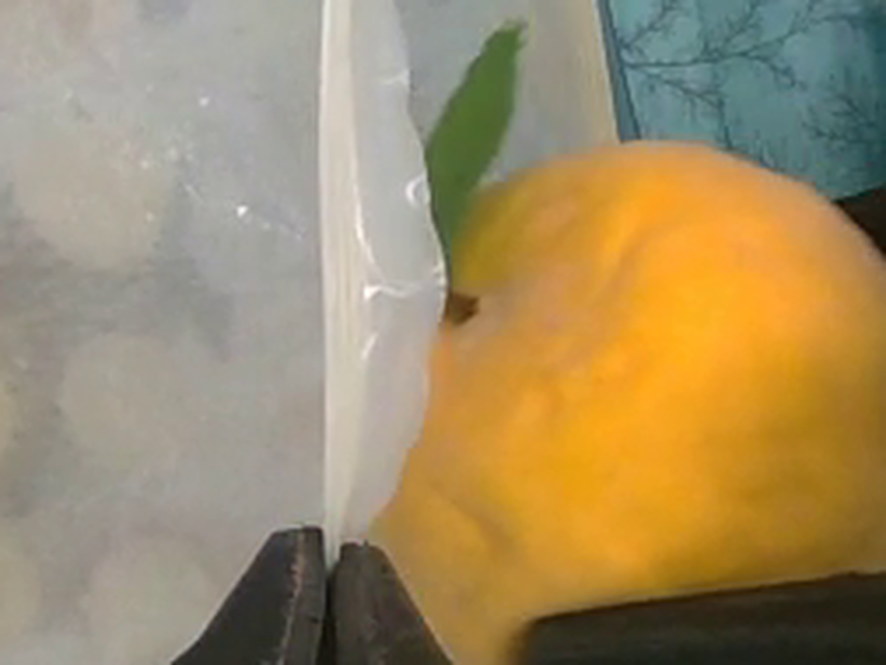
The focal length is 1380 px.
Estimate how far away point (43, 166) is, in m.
0.315
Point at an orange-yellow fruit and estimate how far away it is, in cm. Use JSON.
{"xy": [691, 393], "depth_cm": 14.9}
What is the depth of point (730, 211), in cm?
15.7
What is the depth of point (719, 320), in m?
0.151
